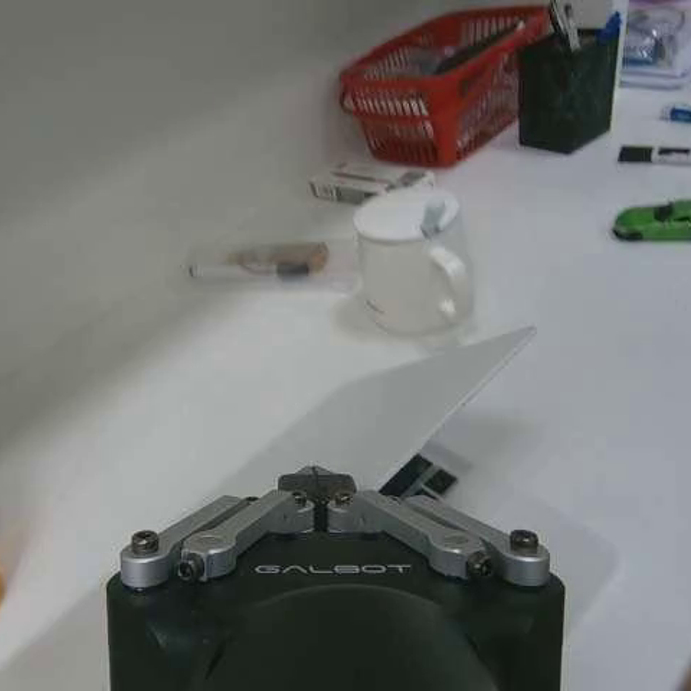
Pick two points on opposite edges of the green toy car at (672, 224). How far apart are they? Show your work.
Real size ≈ 3.6 cm
Endpoints: (672, 200), (672, 241)
Size in the image = 241 - 200 = 41 px
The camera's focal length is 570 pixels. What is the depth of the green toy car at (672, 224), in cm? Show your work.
Distance from the camera = focal length * real size / size in the image = 570 * 3.6 / 41 = 50.0 cm
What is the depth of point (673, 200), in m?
0.525
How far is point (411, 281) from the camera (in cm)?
44.0
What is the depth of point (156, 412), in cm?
49.4
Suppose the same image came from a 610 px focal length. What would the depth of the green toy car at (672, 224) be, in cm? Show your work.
Distance from the camera = focal length * real size / size in the image = 610 * 3.6 / 41 = 53.6 cm
